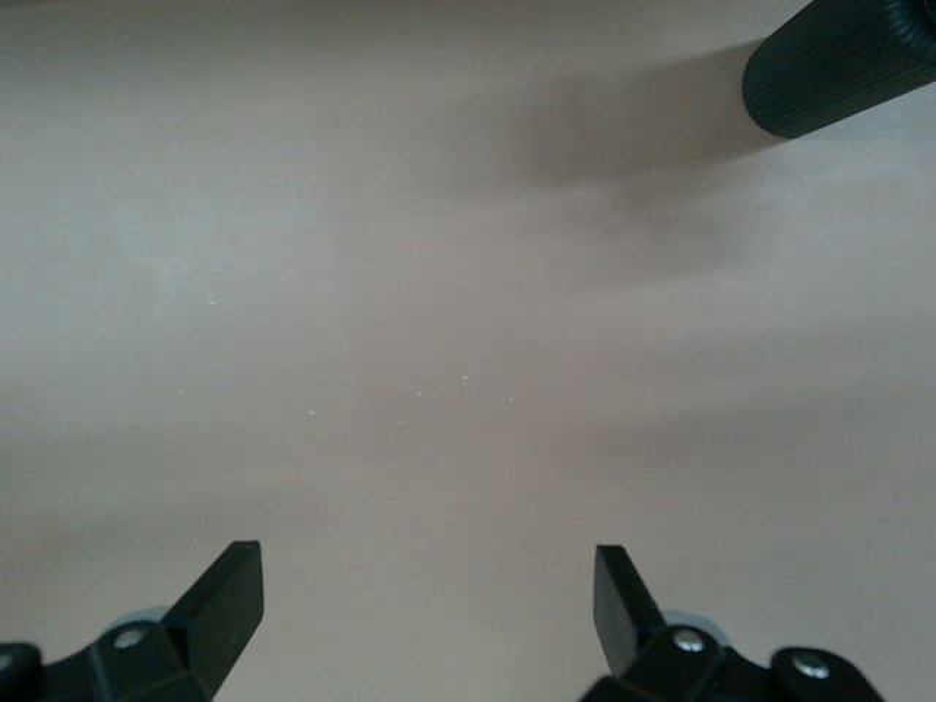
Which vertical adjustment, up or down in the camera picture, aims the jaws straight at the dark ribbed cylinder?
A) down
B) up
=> B) up
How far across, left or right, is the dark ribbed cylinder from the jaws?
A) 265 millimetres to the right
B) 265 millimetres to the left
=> A) 265 millimetres to the right
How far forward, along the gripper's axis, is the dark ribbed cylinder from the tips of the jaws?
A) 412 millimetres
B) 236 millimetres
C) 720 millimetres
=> B) 236 millimetres
